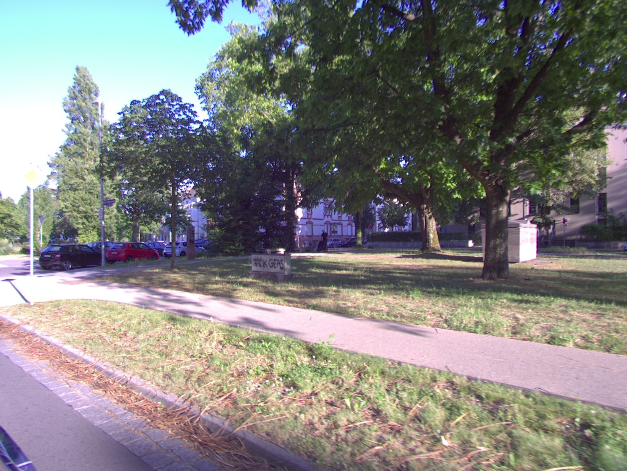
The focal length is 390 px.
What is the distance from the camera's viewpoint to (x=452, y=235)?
1809 inches

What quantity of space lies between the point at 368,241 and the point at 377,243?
58.8 inches

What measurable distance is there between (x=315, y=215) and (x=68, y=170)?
3831 centimetres

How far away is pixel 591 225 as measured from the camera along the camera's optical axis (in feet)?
125

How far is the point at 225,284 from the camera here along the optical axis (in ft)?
33.3

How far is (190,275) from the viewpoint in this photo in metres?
12.9

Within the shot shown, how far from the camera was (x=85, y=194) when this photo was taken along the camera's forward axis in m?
41.9

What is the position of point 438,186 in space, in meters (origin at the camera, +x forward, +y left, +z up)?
(19.94, -6.29, 2.42)

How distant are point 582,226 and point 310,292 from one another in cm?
3986

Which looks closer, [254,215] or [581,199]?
[254,215]

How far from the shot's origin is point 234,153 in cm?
1499

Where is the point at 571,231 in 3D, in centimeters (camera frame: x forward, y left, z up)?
(4406, -2842, 40)

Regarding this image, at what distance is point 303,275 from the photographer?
11.7 m

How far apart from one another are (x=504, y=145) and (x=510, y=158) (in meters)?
0.36

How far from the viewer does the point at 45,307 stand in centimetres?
821

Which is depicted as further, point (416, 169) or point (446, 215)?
point (446, 215)

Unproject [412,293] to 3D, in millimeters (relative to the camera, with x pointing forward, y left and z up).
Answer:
(8275, -2079, -1180)

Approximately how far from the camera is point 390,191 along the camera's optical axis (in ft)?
78.8

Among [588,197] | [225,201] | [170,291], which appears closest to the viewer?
[170,291]

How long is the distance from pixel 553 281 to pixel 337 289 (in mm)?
5141

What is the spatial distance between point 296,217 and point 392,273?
1817 centimetres

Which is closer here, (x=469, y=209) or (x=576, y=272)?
(x=576, y=272)

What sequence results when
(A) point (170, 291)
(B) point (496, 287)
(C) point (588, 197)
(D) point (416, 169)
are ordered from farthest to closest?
(C) point (588, 197), (D) point (416, 169), (A) point (170, 291), (B) point (496, 287)
